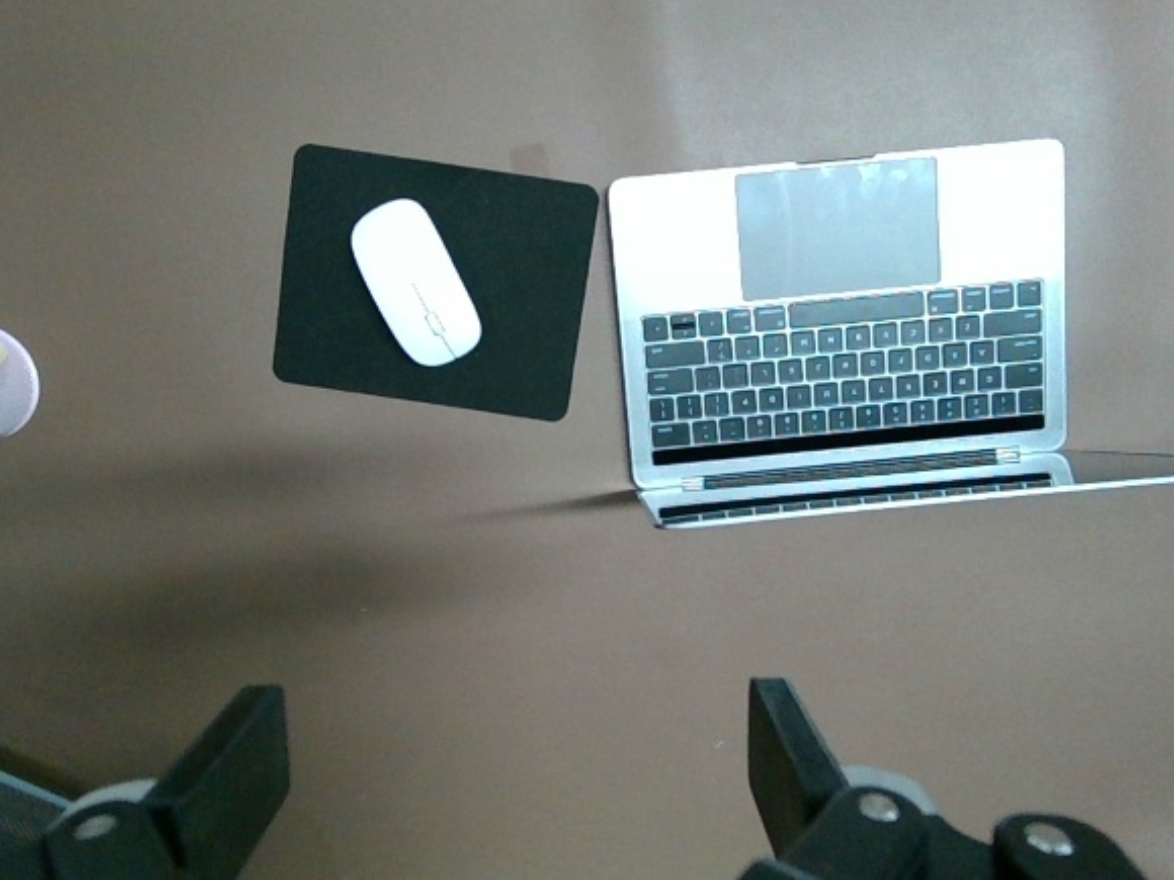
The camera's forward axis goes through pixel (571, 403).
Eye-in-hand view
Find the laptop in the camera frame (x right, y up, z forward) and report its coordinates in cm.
(18.2, 5.0, 52.9)
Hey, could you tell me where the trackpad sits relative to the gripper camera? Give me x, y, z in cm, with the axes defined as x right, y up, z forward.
(16.8, 11.7, 52.1)
